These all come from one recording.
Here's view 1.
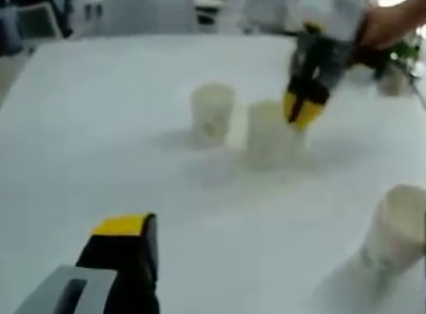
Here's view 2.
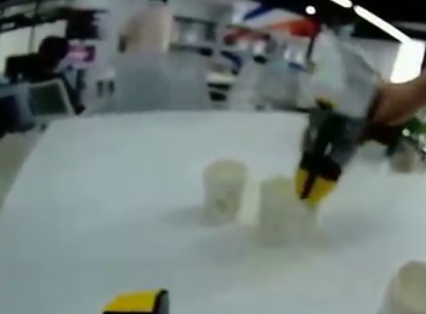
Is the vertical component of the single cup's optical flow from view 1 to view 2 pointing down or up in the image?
Down
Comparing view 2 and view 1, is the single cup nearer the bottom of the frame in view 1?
No
